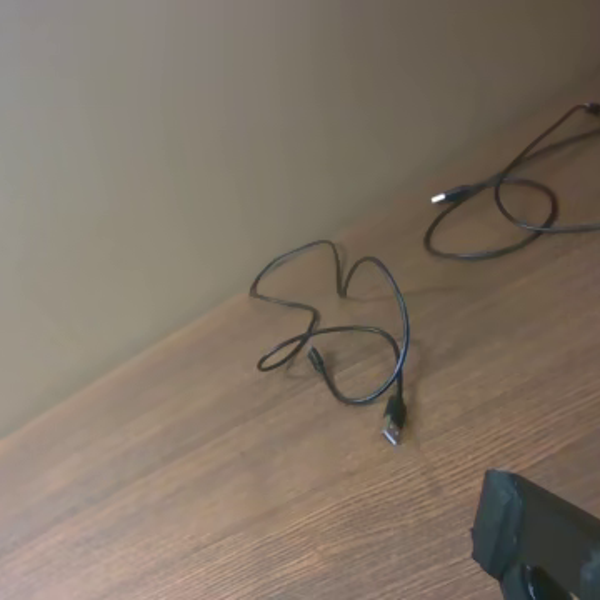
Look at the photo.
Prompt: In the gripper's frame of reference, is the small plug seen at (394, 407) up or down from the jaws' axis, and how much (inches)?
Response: 5.3 in down

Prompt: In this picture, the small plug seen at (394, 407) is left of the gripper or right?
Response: right

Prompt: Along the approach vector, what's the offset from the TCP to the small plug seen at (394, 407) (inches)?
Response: 8.4 in

